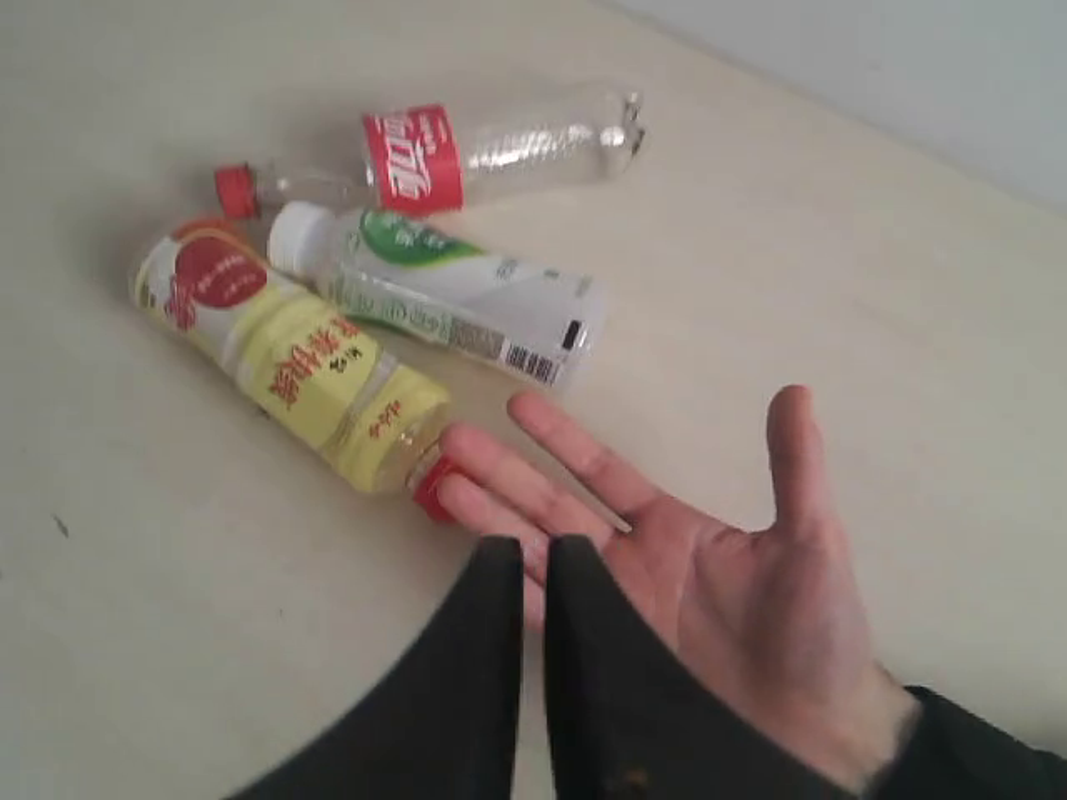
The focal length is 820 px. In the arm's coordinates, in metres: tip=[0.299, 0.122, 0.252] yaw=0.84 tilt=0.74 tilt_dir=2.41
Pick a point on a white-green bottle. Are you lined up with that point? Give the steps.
White-green bottle: pixel (442, 284)
Where the gripper would land if lowered vertically: (516, 667)
Gap right in the image ≈ -0.040 m
Gap up in the image ≈ 0.170 m
Image right, in the arm's axes = (cos(yaw), sin(yaw)) = (cos(0.84), sin(0.84)) = (0.667, 0.745)
Image up, in the arm's axes = (-sin(yaw), cos(yaw)) = (-0.745, 0.667)
Move = gap right * image right + gap up * image up = -0.040 * (0.667, 0.745) + 0.170 * (-0.745, 0.667) = (-0.153, 0.084) m
New position = tip + move = (0.299, 0.122) + (-0.153, 0.084) = (0.146, 0.206) m
Distance to move = sqrt((-0.153)^2 + 0.084^2) = 0.175 m
Lined up (within 0.02 m)? 0.175 >= 0.02, so no
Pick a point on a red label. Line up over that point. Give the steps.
Red label: pixel (452, 154)
Where the gripper would land if lowered vertically: (516, 667)
Gap right in the image ≈ -0.039 m
Gap up in the image ≈ 0.255 m
Image right, in the arm's axes = (cos(yaw), sin(yaw)) = (cos(0.84), sin(0.84)) = (0.667, 0.745)
Image up, in the arm's axes = (-sin(yaw), cos(yaw)) = (-0.745, 0.667)
Move = gap right * image right + gap up * image up = -0.039 * (0.667, 0.745) + 0.255 * (-0.745, 0.667) = (-0.216, 0.141) m
New position = tip + move = (0.299, 0.122) + (-0.216, 0.141) = (0.083, 0.263) m
Distance to move = sqrt((-0.216)^2 + 0.141^2) = 0.258 m
Already lined up (within 0.02 m)? 0.258 >= 0.02, so no
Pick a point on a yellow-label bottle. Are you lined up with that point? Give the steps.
Yellow-label bottle: pixel (292, 375)
Where the gripper would land if lowered vertically: (516, 667)
Gap right in the image ≈ -0.103 m
Gap up in the image ≈ 0.120 m
Image right, in the arm's axes = (cos(yaw), sin(yaw)) = (cos(0.84), sin(0.84)) = (0.667, 0.745)
Image up, in the arm's axes = (-sin(yaw), cos(yaw)) = (-0.745, 0.667)
Move = gap right * image right + gap up * image up = -0.103 * (0.667, 0.745) + 0.120 * (-0.745, 0.667) = (-0.158, 0.003) m
New position = tip + move = (0.299, 0.122) + (-0.158, 0.003) = (0.141, 0.125) m
Distance to move = sqrt((-0.158)^2 + 0.003^2) = 0.158 m
Lined up (within 0.02 m)? 0.158 >= 0.02, so no
